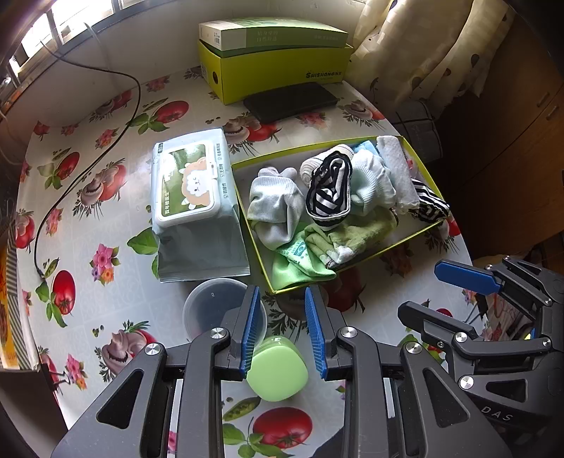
Q: what's the gap in depth from the surface at (x=156, y=191) to the surface at (x=389, y=132)
In meters, please. Roughly is fine.
A: about 0.15 metres
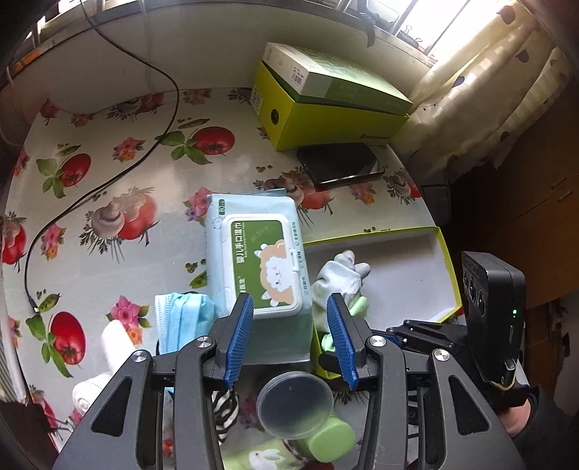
Q: what's the gap in depth from the surface at (x=399, y=314) to the surface at (x=428, y=181)
In meters, please. Roughly is fine.
A: about 0.37 metres
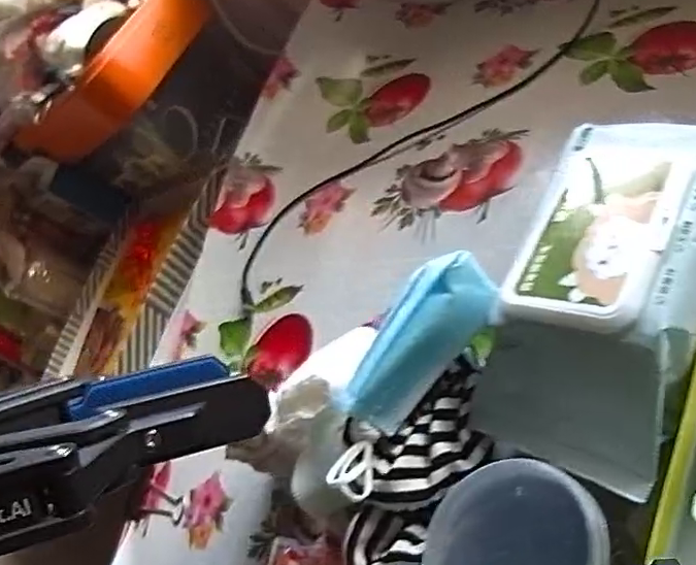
Q: what's the gap in depth from the surface at (x=304, y=341) to the surface at (x=99, y=263)
In meters, please. Roughly is fine.
A: about 0.36 metres
